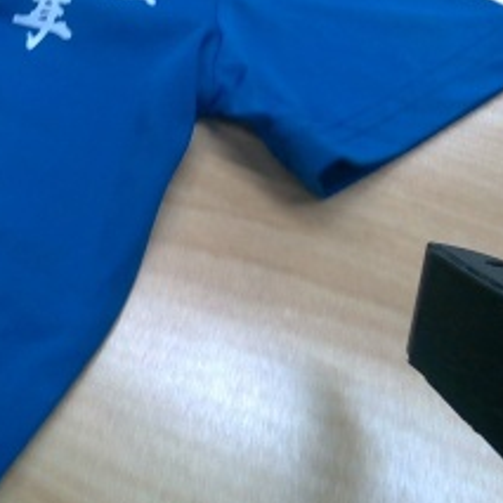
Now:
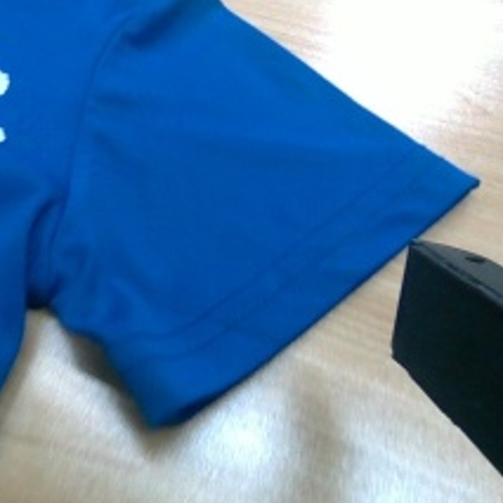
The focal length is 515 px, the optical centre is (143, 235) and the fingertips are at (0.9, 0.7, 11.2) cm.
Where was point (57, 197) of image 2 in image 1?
[214, 32]
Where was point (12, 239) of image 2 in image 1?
[177, 66]
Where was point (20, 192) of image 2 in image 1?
[175, 38]
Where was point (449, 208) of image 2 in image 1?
out of view
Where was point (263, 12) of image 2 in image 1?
out of view
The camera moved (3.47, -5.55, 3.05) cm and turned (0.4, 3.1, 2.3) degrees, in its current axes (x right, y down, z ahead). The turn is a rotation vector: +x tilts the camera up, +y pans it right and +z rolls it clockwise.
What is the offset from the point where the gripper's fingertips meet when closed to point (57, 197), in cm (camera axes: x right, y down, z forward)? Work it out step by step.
In image 1: (214, 32)
Lens distortion: small
With the camera's turn undone = (214, 32) rotated by (-0.4, -3.1, -2.3) degrees = (178, 35)
Disparity in y = 35 - 197 = -162 px
Pixels from centre = 35 - 235 = -200 px
Depth = (focal length * move down - pixels from centre * move ahead) / disparity = (515 * (-5.55) - (-200) * 3.05) / (-162) = (-2858.25 - (-610)) / (-162) = -2248.25 / (-162) = 13.9 cm
Right of the camera = (x - centre x) * depth / focal length = (57 - 143) * 13.9 / 515 = -2.3 cm
Down from the camera = (y - centre y) * depth / focal length = (197 - 235) * 13.9 / 515 = -1.0 cm
Offset = (right, down, depth) - fingertips = (-2.3, -1.0, 13.9) - (0.9, 0.7, 11.2) = (-3.2, -1.7, 2.7) cm
Would closing now pinch that exact spot? no
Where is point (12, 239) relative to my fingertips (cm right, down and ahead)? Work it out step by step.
In image 1: (177, 66)
Lens distortion: small
With the camera's turn undone = (177, 66) rotated by (-0.4, -3.1, -2.3) degrees = (142, 70)
Disparity in y = 70 - 239 = -169 px
Pixels from centre = 70 - 235 = -165 px
Depth = (focal length * move down - pixels from centre * move ahead) / disparity = (515 * (-5.55) - (-165) * 3.05) / (-169) = (-2858.25 - (-503.25)) / (-169) = -2355 / (-169) = 13.9 cm
Right of the camera = (x - centre x) * depth / focal length = (12 - 143) * 13.9 / 515 = -3.5 cm
Down from the camera = (y - centre y) * depth / focal length = (239 - 235) * 13.9 / 515 = 0.1 cm
Offset = (right, down, depth) - fingertips = (-3.5, 0.1, 13.9) - (0.9, 0.7, 11.2) = (-4.4, -0.6, 2.7) cm
Would closing now pinch that exact spot? no
